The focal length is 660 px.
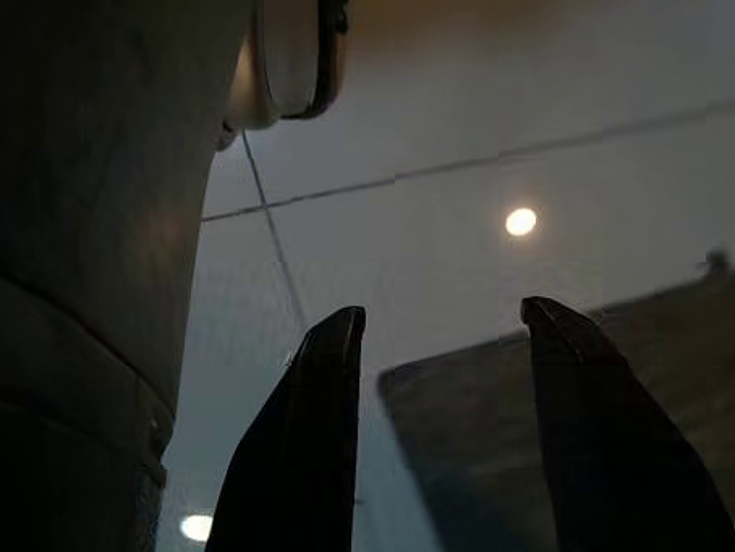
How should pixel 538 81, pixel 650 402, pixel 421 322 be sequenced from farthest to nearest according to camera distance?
pixel 421 322, pixel 538 81, pixel 650 402

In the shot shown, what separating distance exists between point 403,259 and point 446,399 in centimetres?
18.5

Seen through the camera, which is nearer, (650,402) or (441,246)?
(650,402)

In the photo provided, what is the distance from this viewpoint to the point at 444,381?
0.73 m

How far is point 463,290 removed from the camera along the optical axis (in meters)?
0.67

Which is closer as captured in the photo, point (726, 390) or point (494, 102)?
point (494, 102)

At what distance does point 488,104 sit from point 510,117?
0.081ft

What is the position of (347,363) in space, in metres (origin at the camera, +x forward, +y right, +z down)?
(0.094, -0.003, 0.012)

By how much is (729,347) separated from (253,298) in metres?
0.51

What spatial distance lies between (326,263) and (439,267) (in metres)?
0.11

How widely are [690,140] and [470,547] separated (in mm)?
573

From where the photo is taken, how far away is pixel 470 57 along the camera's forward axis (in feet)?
1.80

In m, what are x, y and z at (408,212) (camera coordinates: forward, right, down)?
(0.627, 0.040, -0.062)

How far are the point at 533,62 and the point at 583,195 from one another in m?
0.14

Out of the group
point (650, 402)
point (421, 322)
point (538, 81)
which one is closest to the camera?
point (650, 402)

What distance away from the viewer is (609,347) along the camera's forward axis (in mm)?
91

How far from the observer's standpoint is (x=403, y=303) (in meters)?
0.68

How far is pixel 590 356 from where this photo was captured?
0.09 m

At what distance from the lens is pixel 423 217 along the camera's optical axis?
0.63 meters

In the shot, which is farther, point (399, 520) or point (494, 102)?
point (399, 520)

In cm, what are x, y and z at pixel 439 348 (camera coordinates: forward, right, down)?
(70.6, 7.7, 7.6)

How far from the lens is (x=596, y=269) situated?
0.66 m

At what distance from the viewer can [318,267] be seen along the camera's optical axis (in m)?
0.66
